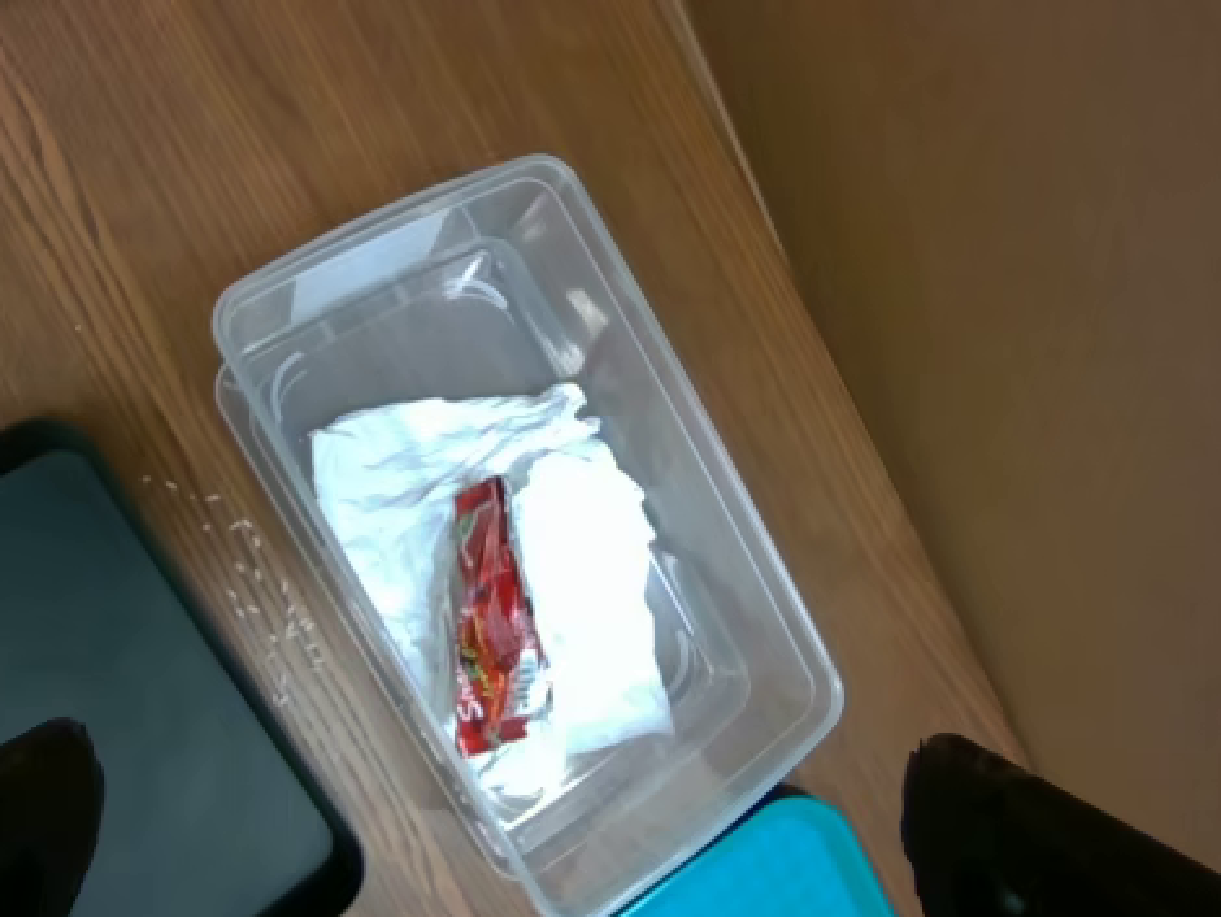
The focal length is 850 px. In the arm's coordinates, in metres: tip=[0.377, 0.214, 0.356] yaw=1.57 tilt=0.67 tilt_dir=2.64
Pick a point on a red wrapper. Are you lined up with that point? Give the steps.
Red wrapper: at (500, 658)
Going straight down, the gripper lands at: (258, 612)
Offset right in the picture ≈ 0.111 m
Offset up in the picture ≈ -0.021 m
Picture right, in the arm's axes = (cos(yaw), sin(yaw)) = (cos(1.57), sin(1.57)) = (0.001, 1.000)
Picture up, in the arm's axes = (-sin(yaw), cos(yaw)) = (-1.000, 0.001)
Move = offset right × picture right + offset up × picture up = 0.111 × (0.001, 1.000) + (-0.021) × (-1.000, 0.001) = (0.021, 0.111) m
New position = tip + move = (0.377, 0.214) + (0.021, 0.111) = (0.398, 0.325) m
Length of the move = √(0.021² + 0.111²) = 0.113 m
Lined up (within 0.02 m)? 0.113 ≥ 0.02, so no
